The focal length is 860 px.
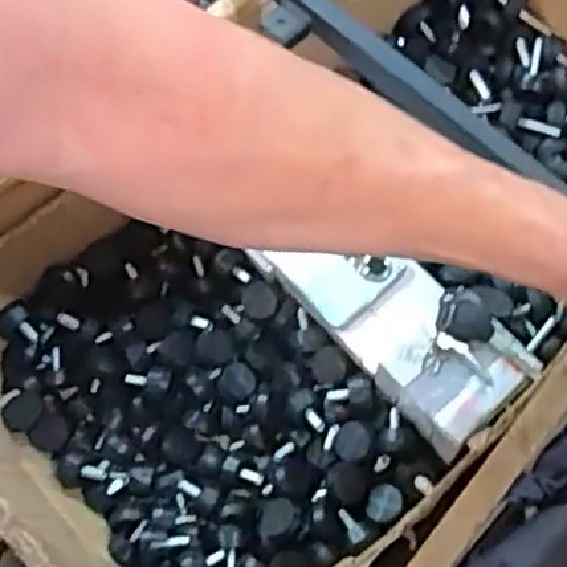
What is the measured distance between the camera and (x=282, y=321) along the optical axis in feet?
2.178

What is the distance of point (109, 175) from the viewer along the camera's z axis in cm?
36.9

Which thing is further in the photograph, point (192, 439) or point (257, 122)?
point (192, 439)

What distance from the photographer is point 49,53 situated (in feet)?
1.063

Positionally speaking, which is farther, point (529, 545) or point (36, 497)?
point (36, 497)

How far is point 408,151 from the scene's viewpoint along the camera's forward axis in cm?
39.0

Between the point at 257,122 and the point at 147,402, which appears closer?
the point at 257,122

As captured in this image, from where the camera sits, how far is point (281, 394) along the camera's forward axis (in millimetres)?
653

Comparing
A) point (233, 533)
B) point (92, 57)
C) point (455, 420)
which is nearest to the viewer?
point (92, 57)

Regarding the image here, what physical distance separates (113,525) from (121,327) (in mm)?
146

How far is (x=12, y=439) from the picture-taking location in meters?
0.659

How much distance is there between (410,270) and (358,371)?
8.6 cm

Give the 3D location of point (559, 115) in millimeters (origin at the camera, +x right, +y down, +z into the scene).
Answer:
(239, -145, 721)

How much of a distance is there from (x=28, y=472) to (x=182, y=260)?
0.630 ft

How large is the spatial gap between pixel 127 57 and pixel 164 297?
370 millimetres

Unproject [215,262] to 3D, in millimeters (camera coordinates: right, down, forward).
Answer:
(-53, -16, 686)

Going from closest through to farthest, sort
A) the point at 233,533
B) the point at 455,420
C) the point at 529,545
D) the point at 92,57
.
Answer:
the point at 92,57 → the point at 529,545 → the point at 455,420 → the point at 233,533

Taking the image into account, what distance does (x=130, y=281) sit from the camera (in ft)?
2.250

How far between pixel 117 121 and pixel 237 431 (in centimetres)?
36.0

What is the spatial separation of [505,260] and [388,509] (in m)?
0.255

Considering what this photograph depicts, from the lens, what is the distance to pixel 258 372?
663mm

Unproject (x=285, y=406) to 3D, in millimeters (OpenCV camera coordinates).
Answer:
(2, 92, 649)

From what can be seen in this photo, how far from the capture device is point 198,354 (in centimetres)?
67.2
